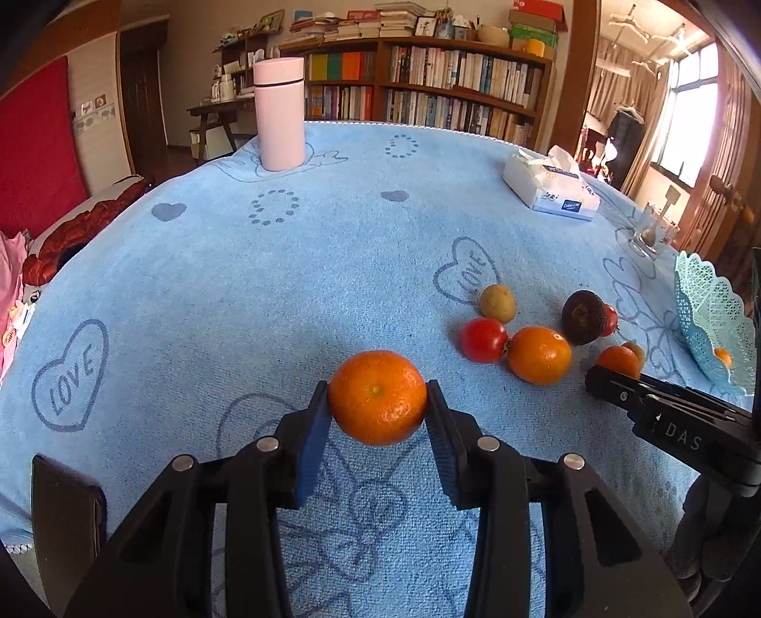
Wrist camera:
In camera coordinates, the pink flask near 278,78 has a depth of 24.8 centimetres.
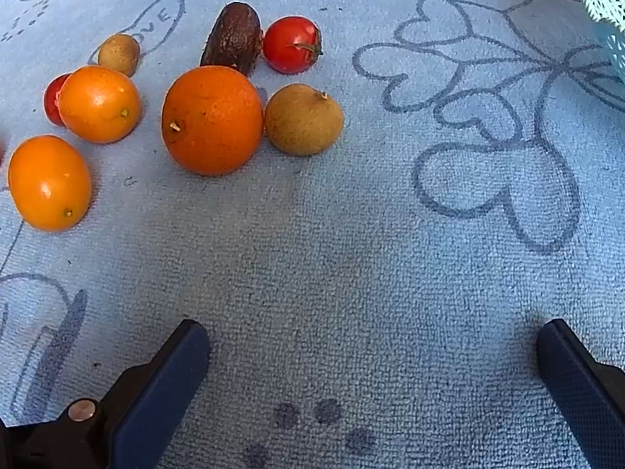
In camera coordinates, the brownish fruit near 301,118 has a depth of 13.3 centimetres.
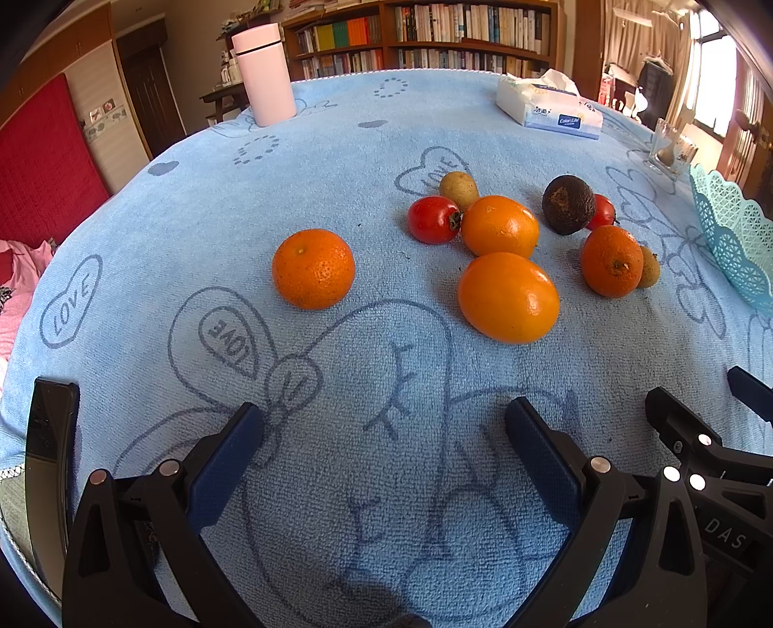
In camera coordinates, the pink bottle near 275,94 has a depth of 30.5 centimetres.
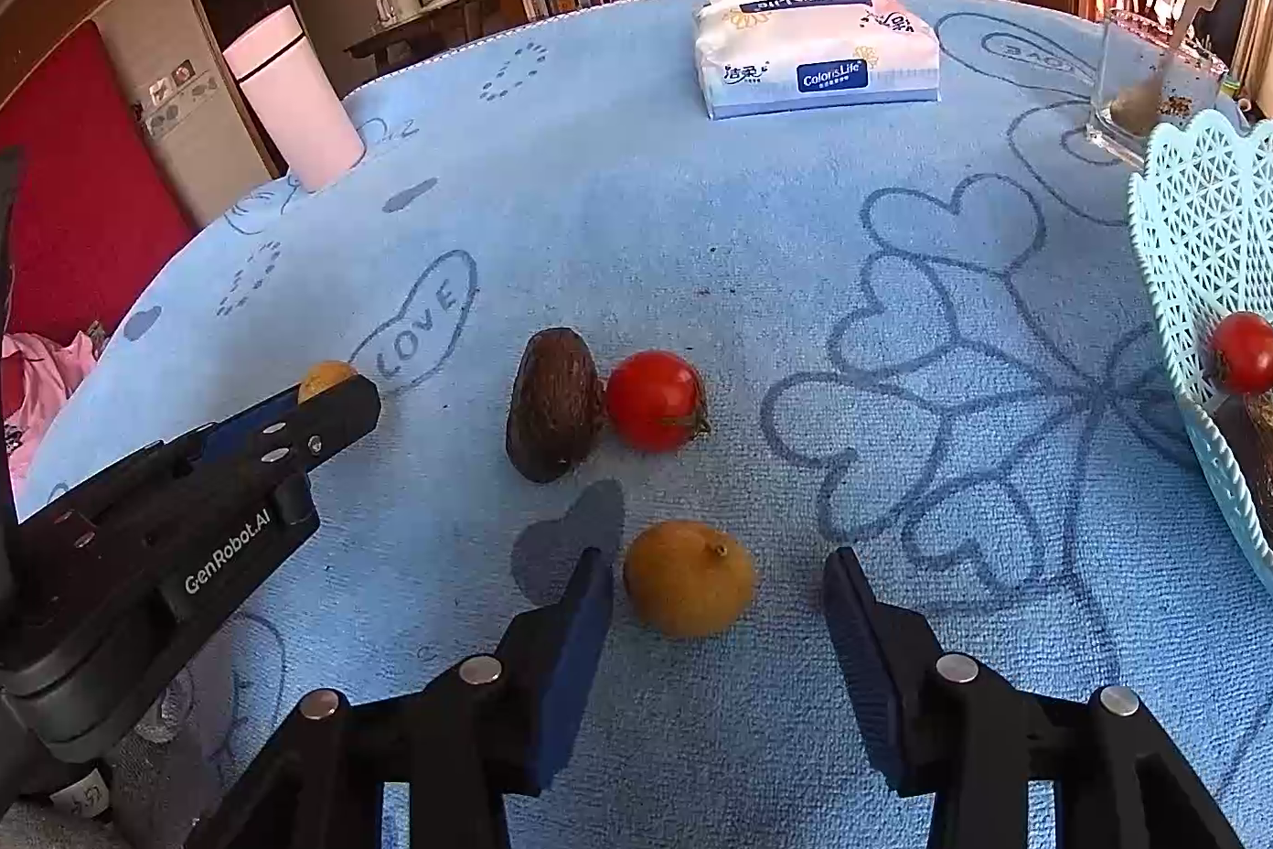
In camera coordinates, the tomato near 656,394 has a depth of 13.9 centimetres.
